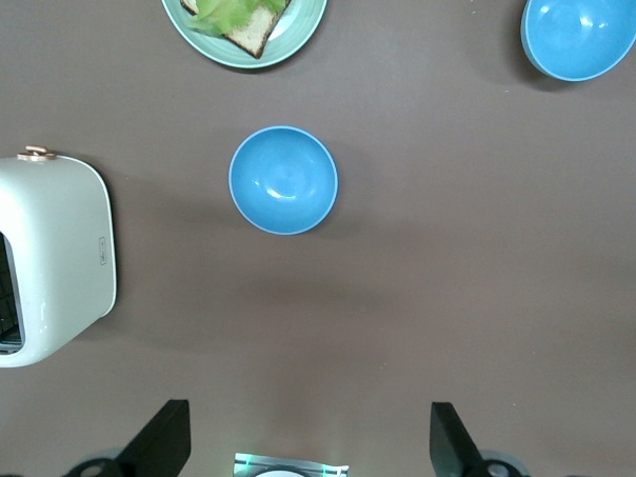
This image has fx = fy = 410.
Does the end effector need a leftward or rightward shift to align with the blue bowl seen at [282, 170]? Answer in a sentence.
It's left for the blue bowl seen at [282, 170].
Where does the white toaster sit laterally compared with the fingertips? Tell me briefly.
Close to 12in to the left.
Vertical misalignment, gripper frame, to the blue bowl seen at [282, 170]: how much and which way? Tell me briefly.
A correction of 6in up.
please estimate depth for the white toaster
Answer in a sentence.
I'd say 18in.
